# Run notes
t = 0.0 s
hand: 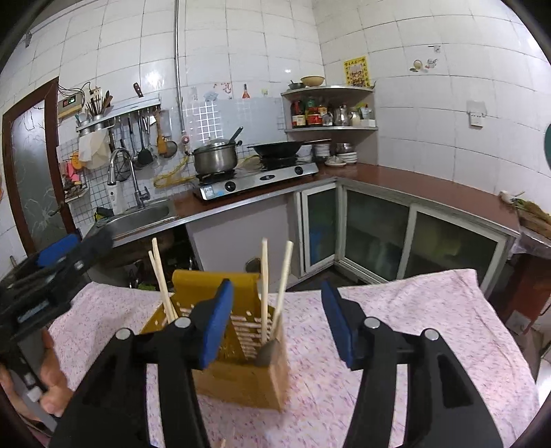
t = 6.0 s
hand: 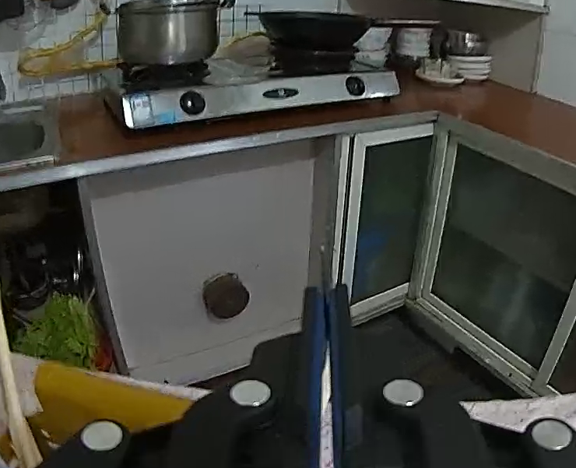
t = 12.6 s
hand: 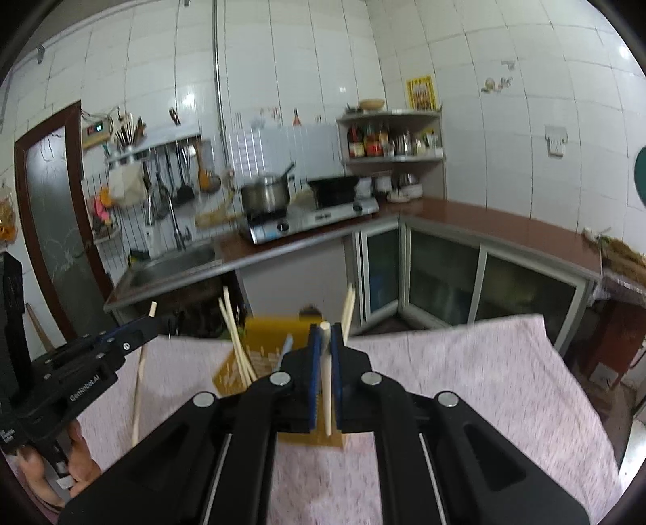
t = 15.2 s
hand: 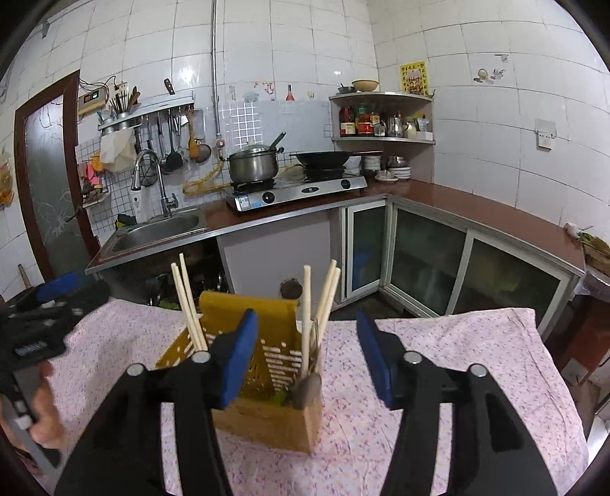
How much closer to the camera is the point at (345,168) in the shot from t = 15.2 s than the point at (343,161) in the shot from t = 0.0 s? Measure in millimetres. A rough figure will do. 224 mm.
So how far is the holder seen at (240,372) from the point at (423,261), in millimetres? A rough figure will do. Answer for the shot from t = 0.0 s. Approx. 1104 mm.
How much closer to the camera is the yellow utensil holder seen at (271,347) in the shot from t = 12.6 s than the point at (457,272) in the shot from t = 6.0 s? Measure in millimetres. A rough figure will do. 1060 mm.
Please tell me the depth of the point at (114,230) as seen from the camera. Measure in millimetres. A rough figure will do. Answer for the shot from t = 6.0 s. Approx. 959 mm.
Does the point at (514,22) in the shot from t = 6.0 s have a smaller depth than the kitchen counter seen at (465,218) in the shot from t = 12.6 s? No.
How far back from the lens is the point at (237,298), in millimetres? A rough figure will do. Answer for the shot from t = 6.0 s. Approx. 1240 mm.
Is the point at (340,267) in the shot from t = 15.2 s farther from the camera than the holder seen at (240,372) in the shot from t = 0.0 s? Yes.
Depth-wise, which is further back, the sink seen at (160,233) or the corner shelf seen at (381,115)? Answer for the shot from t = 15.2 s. The corner shelf.
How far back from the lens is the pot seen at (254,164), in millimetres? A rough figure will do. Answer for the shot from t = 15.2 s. Approx. 1028 mm.
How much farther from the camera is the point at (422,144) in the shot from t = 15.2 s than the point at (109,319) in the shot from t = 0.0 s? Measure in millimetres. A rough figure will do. 1126 mm.
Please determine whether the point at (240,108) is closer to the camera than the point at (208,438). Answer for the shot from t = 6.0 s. No.
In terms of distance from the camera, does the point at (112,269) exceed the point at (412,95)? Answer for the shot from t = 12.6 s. No.
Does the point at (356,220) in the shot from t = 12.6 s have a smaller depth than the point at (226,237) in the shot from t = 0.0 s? No.
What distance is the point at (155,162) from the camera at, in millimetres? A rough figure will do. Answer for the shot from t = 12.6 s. Approx. 1076 mm.
